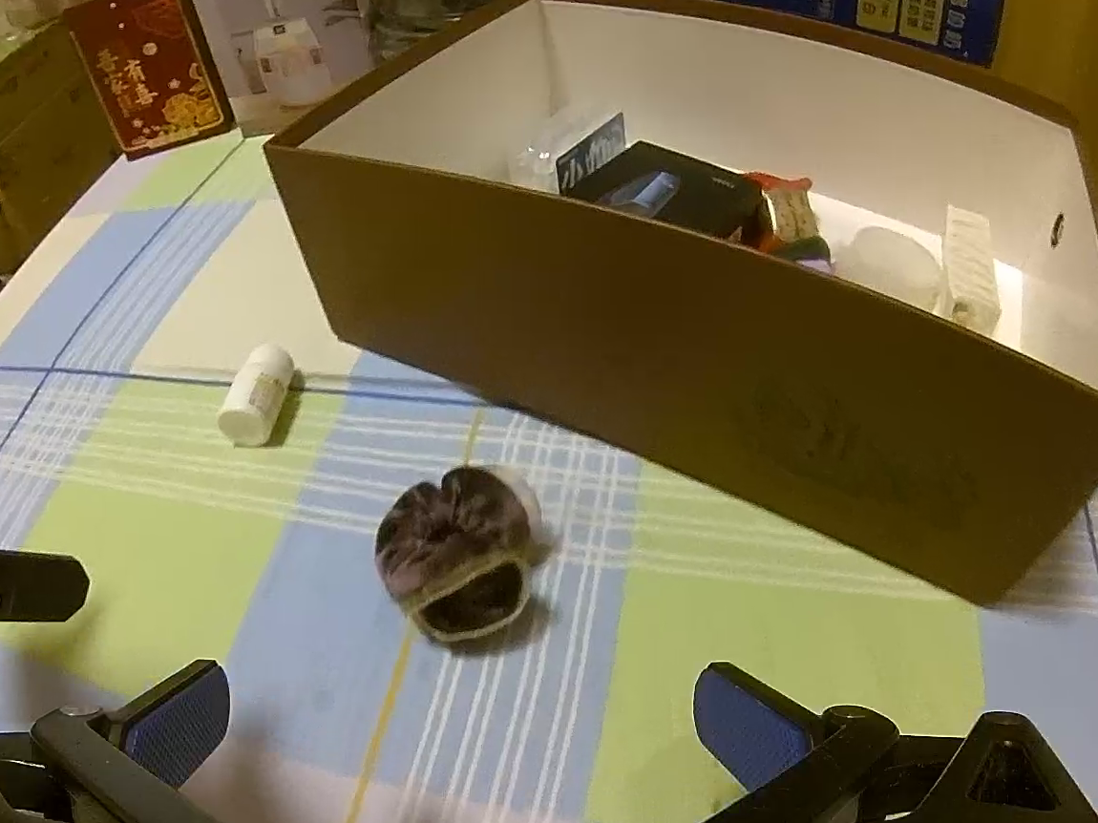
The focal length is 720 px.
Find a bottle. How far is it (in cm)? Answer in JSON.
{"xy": [260, 390], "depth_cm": 32.4}
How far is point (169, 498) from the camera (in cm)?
32.2
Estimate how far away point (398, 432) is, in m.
0.32
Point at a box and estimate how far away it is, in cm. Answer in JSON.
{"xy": [943, 450], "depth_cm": 18.8}
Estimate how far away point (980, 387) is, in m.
0.16
